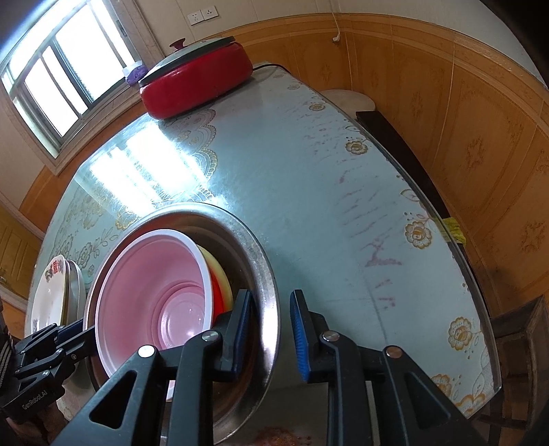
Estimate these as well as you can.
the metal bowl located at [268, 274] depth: 11 cm
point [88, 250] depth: 29 cm
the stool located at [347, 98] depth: 111 cm
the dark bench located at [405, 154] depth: 66 cm
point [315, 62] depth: 107 cm
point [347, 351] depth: 7 cm
